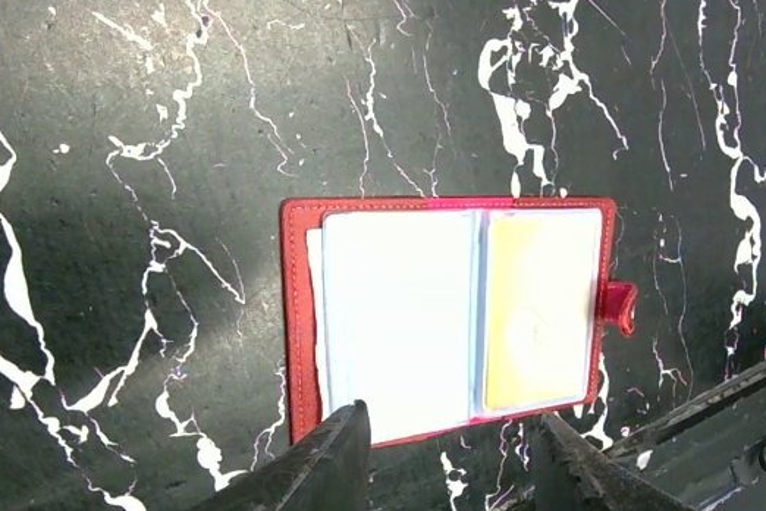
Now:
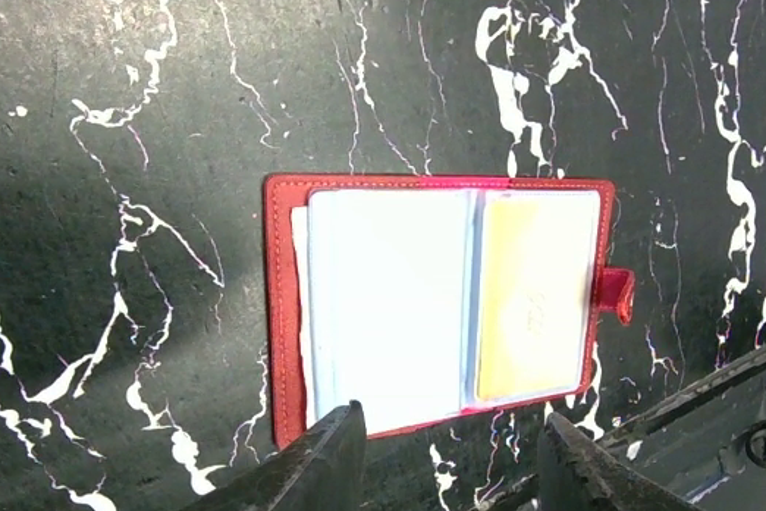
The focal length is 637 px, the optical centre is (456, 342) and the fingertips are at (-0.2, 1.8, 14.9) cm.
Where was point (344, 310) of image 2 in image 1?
[356, 325]
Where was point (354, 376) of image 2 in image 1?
[367, 387]
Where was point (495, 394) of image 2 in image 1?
[503, 404]
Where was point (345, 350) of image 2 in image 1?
[358, 363]
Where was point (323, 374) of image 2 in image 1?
[337, 386]
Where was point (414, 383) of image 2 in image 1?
[424, 393]
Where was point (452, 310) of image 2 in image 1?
[460, 324]
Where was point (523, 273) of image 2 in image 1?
[527, 288]
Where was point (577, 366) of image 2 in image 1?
[583, 377]
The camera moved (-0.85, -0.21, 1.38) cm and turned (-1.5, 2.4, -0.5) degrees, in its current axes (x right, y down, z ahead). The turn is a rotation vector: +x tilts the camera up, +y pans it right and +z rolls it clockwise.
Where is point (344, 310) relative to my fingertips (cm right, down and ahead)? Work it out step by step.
Same point in image 1: (356, 325)
Lens distortion: small
Corrected for the turn = (356, 325) rotated by (1.5, -2.4, 0.5) degrees = (329, 307)
Parallax in x = 329 − 344 = -15 px
Pixels from centre = 329 − 456 = -127 px
Depth = (focal length × move right − pixels from centre × move ahead) / parallax = (637 × (-0.85) − (-127) × 1.38) / (-15) = (-541.45 − (-175.26)) / (-15) = -366.19 / (-15) = 24.4 cm
Right of the camera = (x − centre x) × depth / focal length = (344 − 456) × 24.4 / 637 = -4.3 cm
Down from the camera = (y − centre y) × depth / focal length = (310 − 342) × 24.4 / 637 = -1.2 cm
Offset = (right, down, depth) − fingertips = (-4.3, -1.2, 24.4) − (-0.2, 1.8, 14.9) = (-4.1, -3.0, 9.5) cm
If I closed now, would that point be between the fingertips? no
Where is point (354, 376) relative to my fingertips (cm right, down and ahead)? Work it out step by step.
Same point in image 1: (367, 387)
Lens distortion: small
Corrected for the turn = (367, 387) rotated by (1.5, -2.4, 0.5) degrees = (339, 370)
Parallax in x = 339 − 354 = -15 px
Pixels from centre = 339 − 456 = -117 px
Depth = (focal length × move right − pixels from centre × move ahead) / parallax = (637 × (-0.85) − (-117) × 1.38) / (-15) = (-541.45 − (-161.46)) / (-15) = -379.99 / (-15) = 25.3 cm
Right of the camera = (x − centre x) × depth / focal length = (354 − 456) × 25.3 / 637 = -4.1 cm
Down from the camera = (y − centre y) × depth / focal length = (376 − 342) × 25.3 / 637 = 1.4 cm
Offset = (right, down, depth) − fingertips = (-4.1, 1.4, 25.3) − (-0.2, 1.8, 14.9) = (-3.9, -0.4, 10.4) cm
If I closed now, would that point be between the fingertips? no
